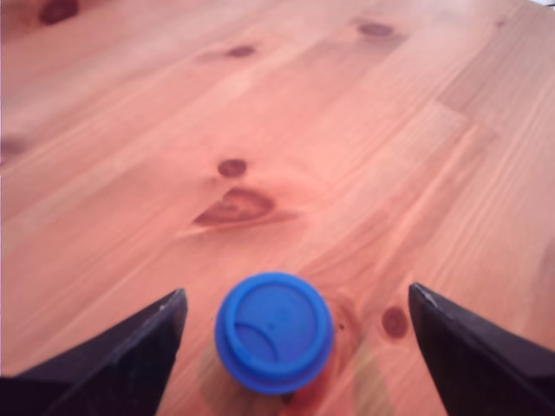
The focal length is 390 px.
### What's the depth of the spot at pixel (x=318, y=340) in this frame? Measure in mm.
roughly 115 mm

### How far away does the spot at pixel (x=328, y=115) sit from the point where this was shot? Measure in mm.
roughly 238 mm

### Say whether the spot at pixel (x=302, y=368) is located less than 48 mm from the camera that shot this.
no

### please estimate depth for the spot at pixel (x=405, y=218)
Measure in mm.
roughly 197 mm

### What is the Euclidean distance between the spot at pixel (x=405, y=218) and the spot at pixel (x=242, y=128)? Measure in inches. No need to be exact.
roughly 4 in

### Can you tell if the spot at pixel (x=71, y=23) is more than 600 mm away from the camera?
no

